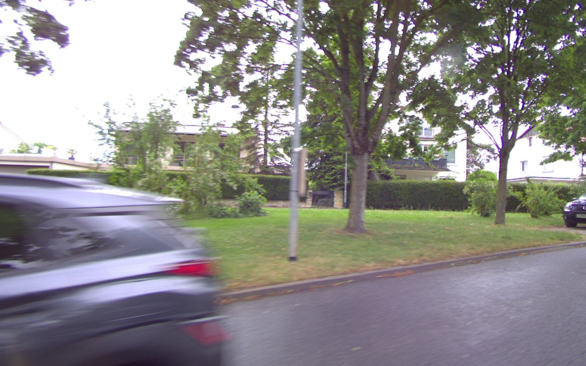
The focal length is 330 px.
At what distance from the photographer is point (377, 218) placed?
12440mm

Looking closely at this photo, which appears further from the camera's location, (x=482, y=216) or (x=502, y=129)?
(x=482, y=216)

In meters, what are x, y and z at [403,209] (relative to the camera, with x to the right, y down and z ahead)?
(6.03, 1.37, 18.01)

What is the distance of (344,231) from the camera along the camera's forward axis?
28.9 feet

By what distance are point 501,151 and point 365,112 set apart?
23.6ft

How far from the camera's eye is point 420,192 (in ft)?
72.5

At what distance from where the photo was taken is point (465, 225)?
37.3ft

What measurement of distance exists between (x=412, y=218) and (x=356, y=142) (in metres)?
5.27

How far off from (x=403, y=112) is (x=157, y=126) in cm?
976

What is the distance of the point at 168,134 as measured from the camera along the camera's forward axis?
14595mm

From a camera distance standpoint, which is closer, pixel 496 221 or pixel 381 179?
pixel 496 221

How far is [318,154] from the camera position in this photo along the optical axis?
2510 centimetres

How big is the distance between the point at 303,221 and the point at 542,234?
6906 mm

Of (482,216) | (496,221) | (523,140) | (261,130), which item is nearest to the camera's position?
(496,221)

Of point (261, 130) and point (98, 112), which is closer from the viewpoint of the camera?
point (98, 112)

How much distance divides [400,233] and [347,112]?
3605 mm

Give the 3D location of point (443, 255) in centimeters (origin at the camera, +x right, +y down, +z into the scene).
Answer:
(311, 145, 680)

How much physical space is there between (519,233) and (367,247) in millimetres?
5266

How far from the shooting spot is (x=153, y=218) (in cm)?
263

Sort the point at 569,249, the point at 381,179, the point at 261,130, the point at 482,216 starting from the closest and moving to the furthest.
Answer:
the point at 569,249 < the point at 482,216 < the point at 381,179 < the point at 261,130

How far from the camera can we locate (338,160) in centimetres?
2265

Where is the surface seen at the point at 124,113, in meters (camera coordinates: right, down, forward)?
(-7.46, -2.93, 14.80)

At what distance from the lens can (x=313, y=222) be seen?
1020 cm
